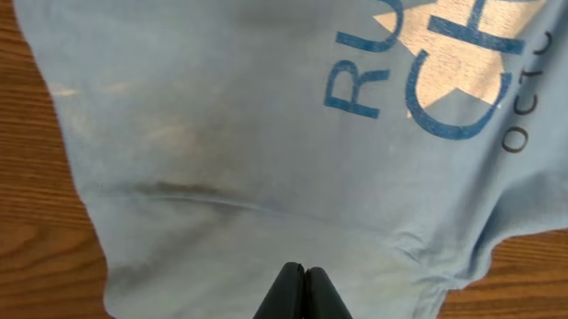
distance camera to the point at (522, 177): 8in.
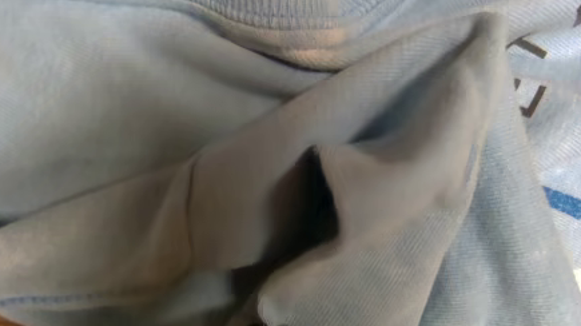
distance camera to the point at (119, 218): 4in.
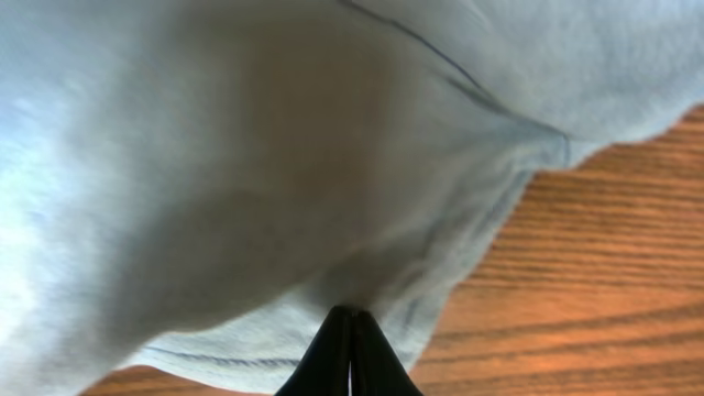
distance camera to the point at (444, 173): 3in.
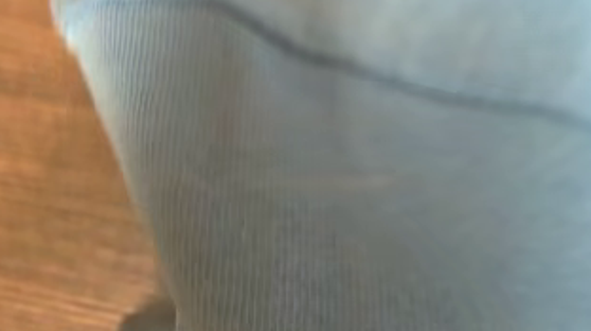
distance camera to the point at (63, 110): 6in.
